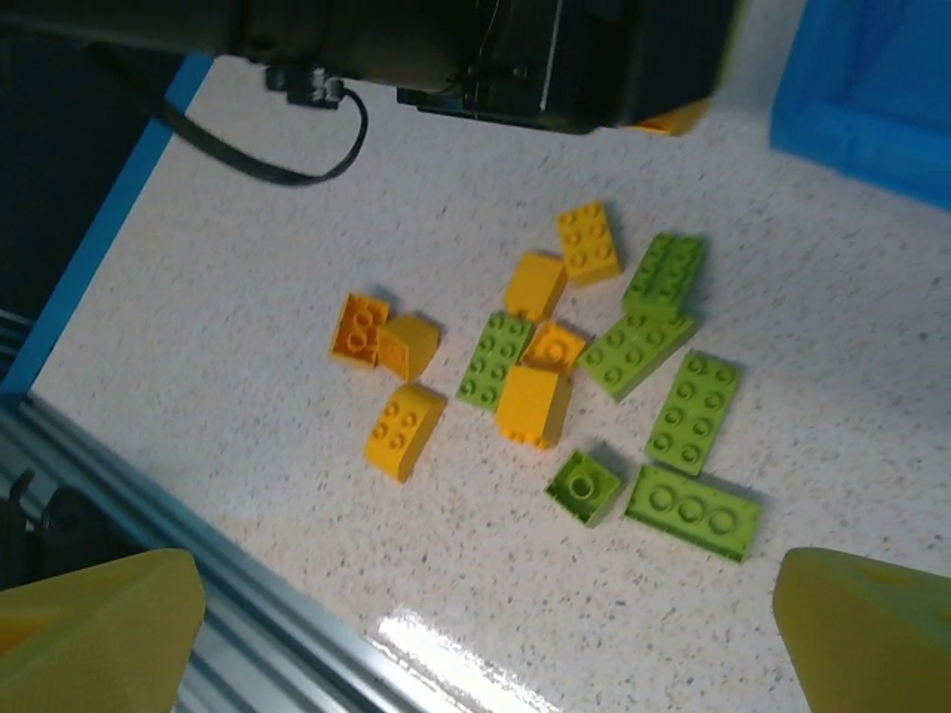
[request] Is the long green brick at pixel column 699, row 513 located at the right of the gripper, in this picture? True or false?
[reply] true
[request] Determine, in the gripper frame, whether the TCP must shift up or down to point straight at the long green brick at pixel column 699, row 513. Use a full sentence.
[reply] To aim directly at the long green brick at pixel column 699, row 513, the end effector must shift, in its own frame, down.
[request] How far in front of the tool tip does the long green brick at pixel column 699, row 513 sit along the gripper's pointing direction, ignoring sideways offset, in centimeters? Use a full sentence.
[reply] The along-axis distance from the fingertips to the long green brick at pixel column 699, row 513 works out to 16.9 cm.
